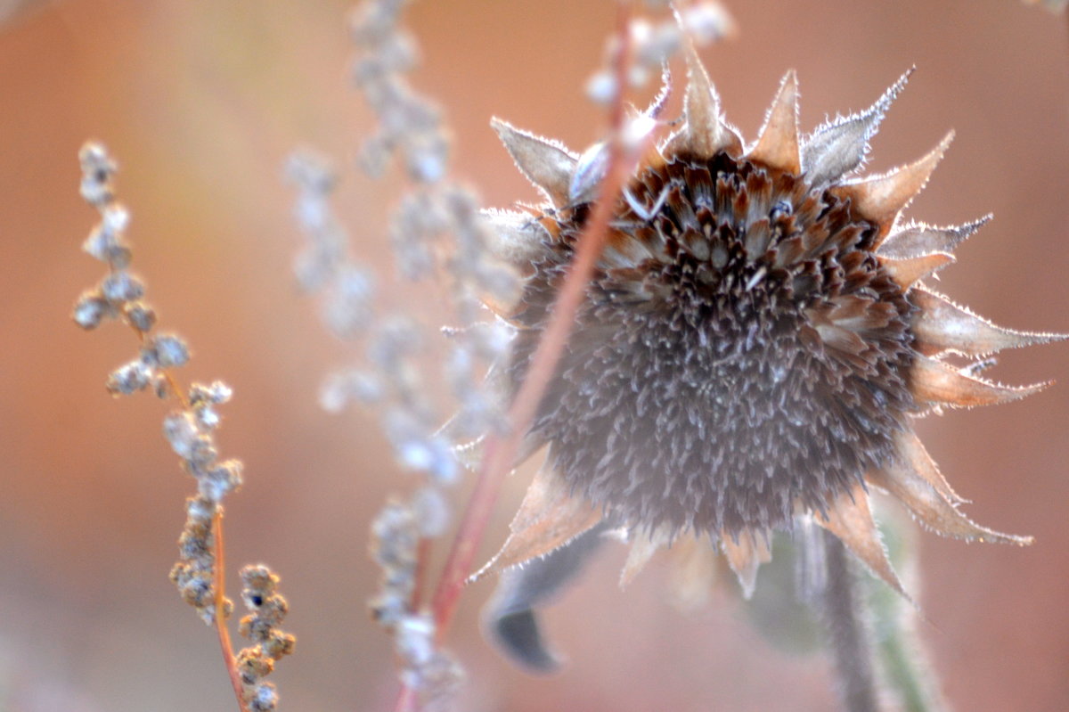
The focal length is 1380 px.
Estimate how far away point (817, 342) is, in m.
0.095
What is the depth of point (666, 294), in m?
0.095
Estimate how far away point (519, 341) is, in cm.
10.1
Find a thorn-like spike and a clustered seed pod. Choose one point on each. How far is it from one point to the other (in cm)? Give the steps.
Thorn-like spike: pixel (934, 506), depth ≈ 10.4 cm
Clustered seed pod: pixel (741, 341), depth ≈ 9.4 cm
Gap across the image ≈ 2.0 cm
Depth gap = 10.4 - 9.4 = 1.0 cm
Distance = √(gap across the image² + depth gap²) = √(2.0² + 1.0²) = 2.2 cm
